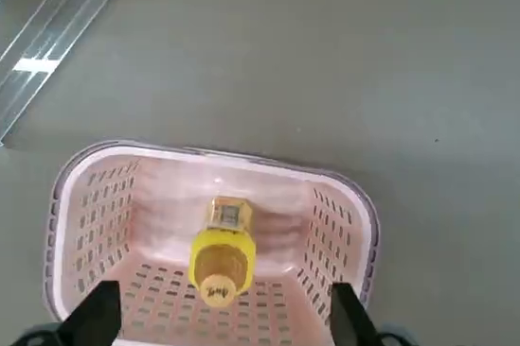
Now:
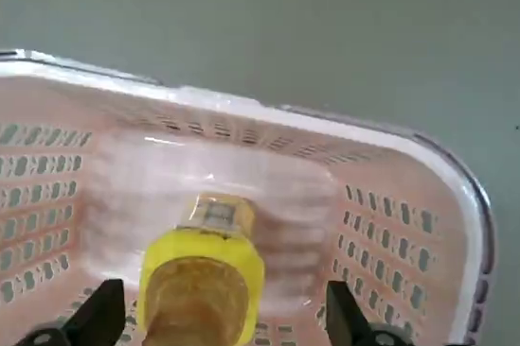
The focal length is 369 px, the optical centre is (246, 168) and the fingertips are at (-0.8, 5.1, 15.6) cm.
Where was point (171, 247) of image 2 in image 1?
[206, 239]
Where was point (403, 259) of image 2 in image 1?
[340, 238]
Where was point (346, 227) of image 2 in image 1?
[314, 216]
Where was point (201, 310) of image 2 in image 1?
[224, 270]
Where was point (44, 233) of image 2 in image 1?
[116, 229]
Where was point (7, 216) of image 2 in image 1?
[100, 223]
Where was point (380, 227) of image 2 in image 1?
[331, 218]
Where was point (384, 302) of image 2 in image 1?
[331, 264]
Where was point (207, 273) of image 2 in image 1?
[226, 252]
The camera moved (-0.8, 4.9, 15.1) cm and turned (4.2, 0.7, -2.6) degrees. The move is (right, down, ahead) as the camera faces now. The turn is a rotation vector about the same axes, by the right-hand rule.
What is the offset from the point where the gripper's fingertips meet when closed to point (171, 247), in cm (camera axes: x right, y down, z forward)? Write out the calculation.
Same point in image 1: (206, 239)
Lens distortion: small
With the camera's turn undone = (206, 239) rotated by (-4.2, -0.7, 2.6) degrees = (197, 266)
Shift in x = 197 − 171 = 26 px
Pixels from centre = 197 − 246 = -49 px
Depth = (focal length × move right − pixels from centre × move ahead) ÷ shift = (369 × (-0.8) − (-49) × 15.1) ÷ 26 = (-295.2 − (-739.9)) ÷ 26 = 444.7 ÷ 26 = 17.1 cm
Right of the camera = (x − centre x) × depth ÷ focal length = (171 − 246) × 17.1 ÷ 369 = -3.5 cm
Down from the camera = (y − centre y) × depth ÷ focal length = (247 − 168) × 17.1 ÷ 369 = 3.7 cm
Offset = (right, down, depth) − fingertips = (-3.5, 3.7, 17.1) − (-0.8, 5.1, 15.6) = (-2.7, -1.4, 1.5) cm
Between the fingers? no
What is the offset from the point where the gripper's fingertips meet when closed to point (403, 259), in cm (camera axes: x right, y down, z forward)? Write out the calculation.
Same point in image 1: (340, 238)
Lens distortion: small
With the camera's turn undone = (340, 238) rotated by (-4.2, -0.7, 2.6) degrees = (333, 270)
Shift in x = 333 − 403 = -70 px
Pixels from centre = 333 − 246 = 87 px
Depth = (focal length × move right − pixels from centre × move ahead) ÷ shift = (369 × (-0.8) − 87 × 15.1) ÷ (-70) = (-295.2 − 1313.7) ÷ (-70) = -1608.9 ÷ (-70) = 23.0 cm
Right of the camera = (x − centre x) × depth ÷ focal length = (403 − 246) × 23.0 ÷ 369 = 9.8 cm
Down from the camera = (y − centre y) × depth ÷ focal length = (259 − 168) × 23.0 ÷ 369 = 5.7 cm
Offset = (right, down, depth) − fingertips = (9.8, 5.7, 23.0) − (-0.8, 5.1, 15.6) = (10.6, 0.6, 7.4) cm
Between the fingers? no
